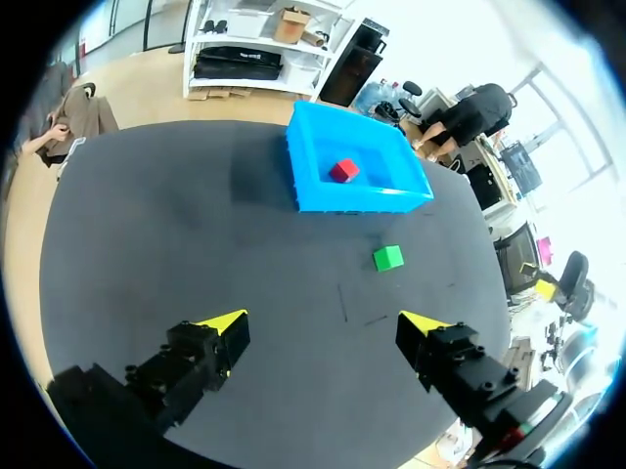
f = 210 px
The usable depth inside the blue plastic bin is 68 millimeters.
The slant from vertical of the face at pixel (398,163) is 2 degrees.
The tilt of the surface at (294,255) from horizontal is 0 degrees.
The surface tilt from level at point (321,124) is 84 degrees.
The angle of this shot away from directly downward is 31 degrees.
